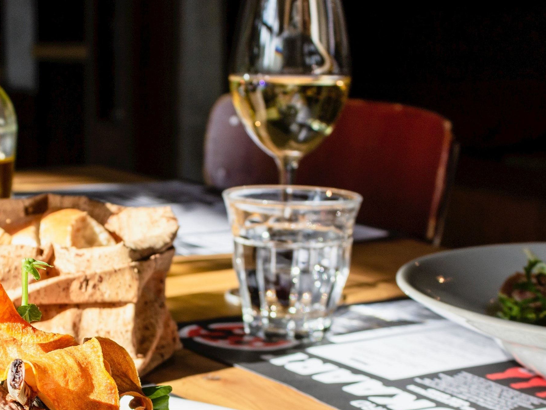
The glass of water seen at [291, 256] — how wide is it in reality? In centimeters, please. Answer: ~7.0 cm
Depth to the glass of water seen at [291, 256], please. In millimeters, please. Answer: ~955 mm
